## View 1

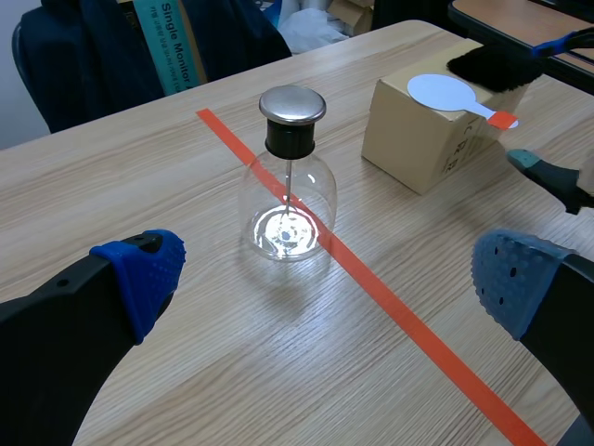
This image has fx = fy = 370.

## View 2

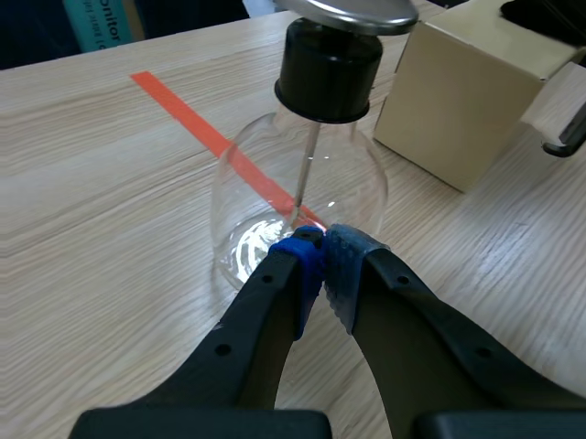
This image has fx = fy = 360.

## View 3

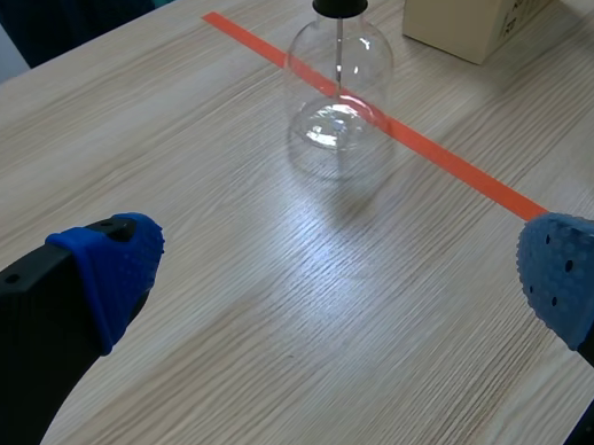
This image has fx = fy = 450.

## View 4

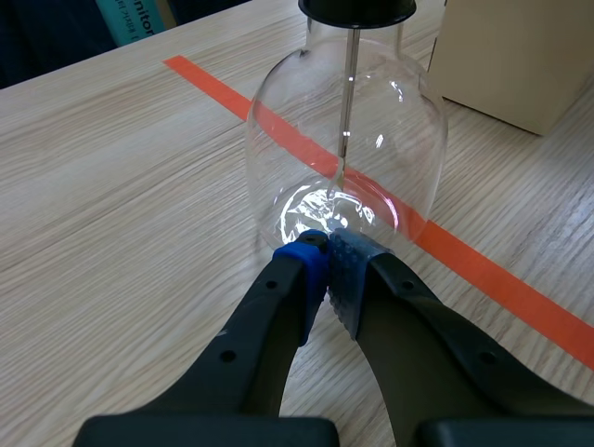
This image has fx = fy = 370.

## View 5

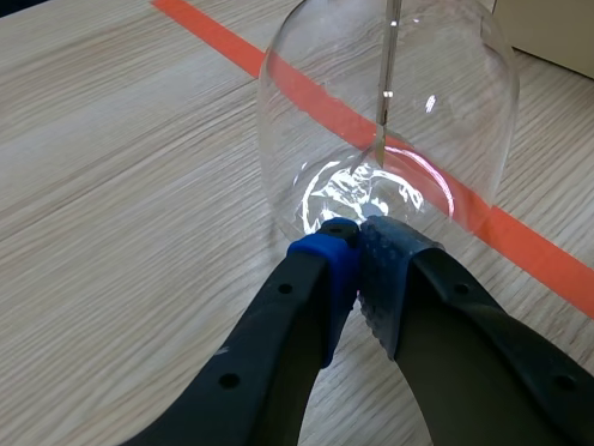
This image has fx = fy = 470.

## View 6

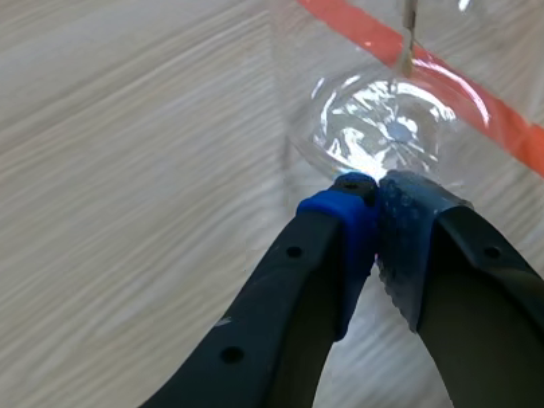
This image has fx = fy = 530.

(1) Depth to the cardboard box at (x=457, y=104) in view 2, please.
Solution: 263 mm.
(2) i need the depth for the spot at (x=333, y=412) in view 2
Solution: 180 mm.
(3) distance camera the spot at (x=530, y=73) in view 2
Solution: 225 mm.
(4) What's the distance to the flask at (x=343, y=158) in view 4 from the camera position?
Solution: 140 mm.
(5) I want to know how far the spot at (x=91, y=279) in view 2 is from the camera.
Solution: 209 mm.
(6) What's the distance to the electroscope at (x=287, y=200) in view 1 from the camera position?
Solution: 311 mm.
